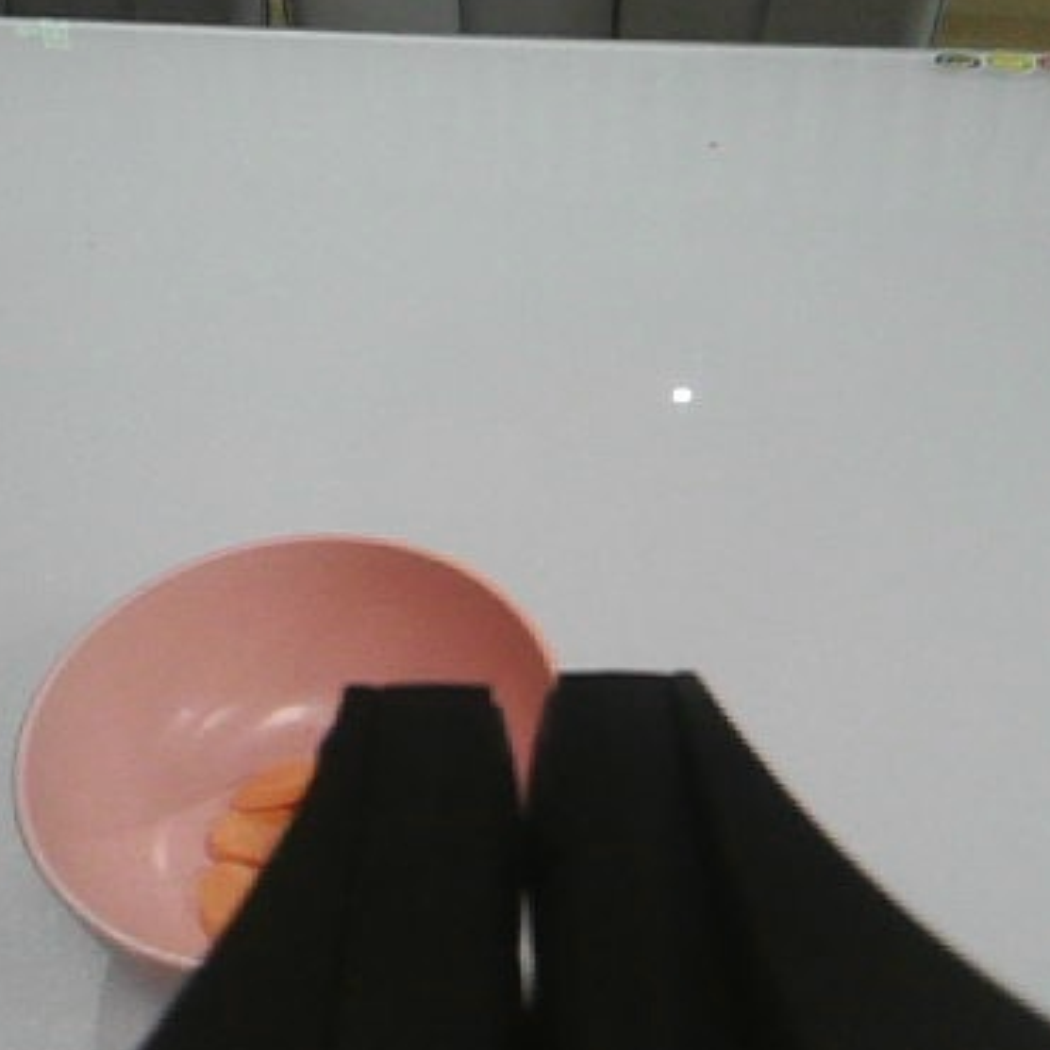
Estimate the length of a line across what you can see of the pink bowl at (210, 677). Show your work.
Real span ≈ 13.1 cm
Edges: (33, 853), (491, 589)
Apparent span = √((491 − 33)² + (853 − 589)²) = 529 px
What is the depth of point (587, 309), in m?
0.58
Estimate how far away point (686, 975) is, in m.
0.08
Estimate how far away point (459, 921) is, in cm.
8.3
